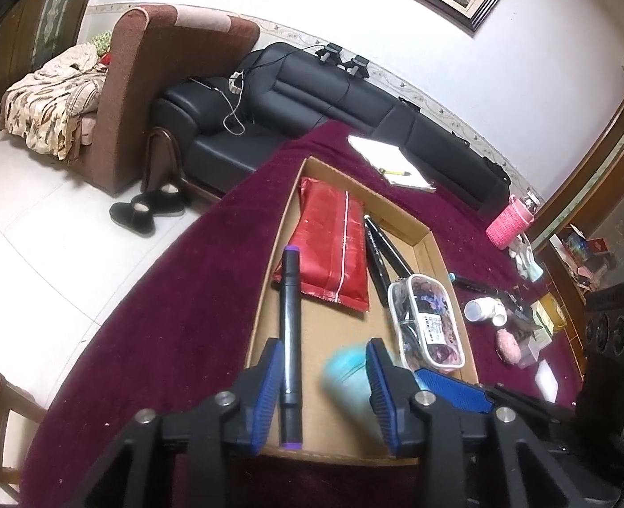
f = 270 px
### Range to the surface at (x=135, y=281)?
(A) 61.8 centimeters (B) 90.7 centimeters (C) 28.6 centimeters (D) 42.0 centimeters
(B) 90.7 centimeters

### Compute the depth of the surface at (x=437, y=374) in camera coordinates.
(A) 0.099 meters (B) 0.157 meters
(B) 0.157 meters

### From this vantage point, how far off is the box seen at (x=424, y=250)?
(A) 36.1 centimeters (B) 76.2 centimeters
(A) 36.1 centimeters

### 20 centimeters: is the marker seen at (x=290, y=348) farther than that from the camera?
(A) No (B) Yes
(A) No

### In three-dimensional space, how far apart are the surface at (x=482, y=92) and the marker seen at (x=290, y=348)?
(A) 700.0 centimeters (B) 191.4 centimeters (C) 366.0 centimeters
(B) 191.4 centimeters

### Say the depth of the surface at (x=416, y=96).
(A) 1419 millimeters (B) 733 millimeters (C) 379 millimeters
(A) 1419 millimeters

